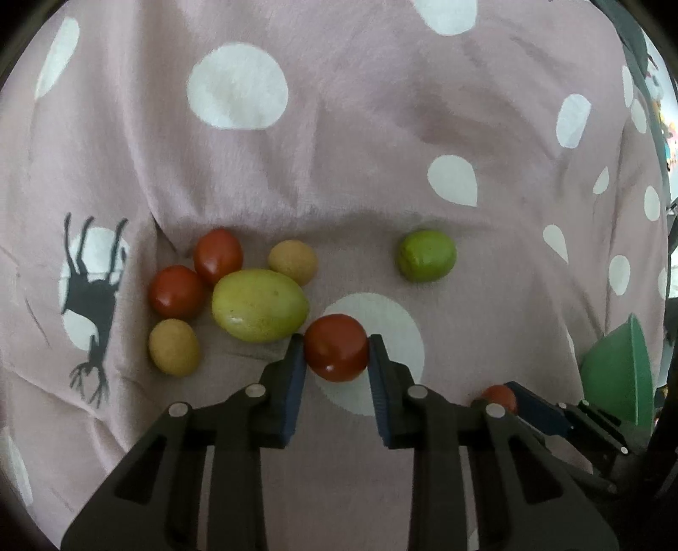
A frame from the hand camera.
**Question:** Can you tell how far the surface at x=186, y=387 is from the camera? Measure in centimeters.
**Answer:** 10.4

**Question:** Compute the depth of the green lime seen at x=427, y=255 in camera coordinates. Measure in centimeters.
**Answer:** 15.0

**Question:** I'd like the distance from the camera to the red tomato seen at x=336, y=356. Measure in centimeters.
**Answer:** 10.7

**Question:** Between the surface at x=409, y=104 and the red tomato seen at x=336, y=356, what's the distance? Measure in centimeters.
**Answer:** 18.6

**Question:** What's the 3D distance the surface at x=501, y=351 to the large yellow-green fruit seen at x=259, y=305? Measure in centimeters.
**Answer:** 16.6

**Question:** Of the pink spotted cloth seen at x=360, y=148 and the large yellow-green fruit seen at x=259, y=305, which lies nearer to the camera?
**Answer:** large yellow-green fruit

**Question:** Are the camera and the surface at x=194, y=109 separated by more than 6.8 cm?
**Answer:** yep

